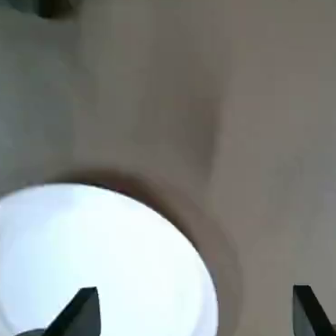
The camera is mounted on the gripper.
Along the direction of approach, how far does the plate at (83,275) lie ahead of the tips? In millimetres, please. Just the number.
93
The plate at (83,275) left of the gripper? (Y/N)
Y
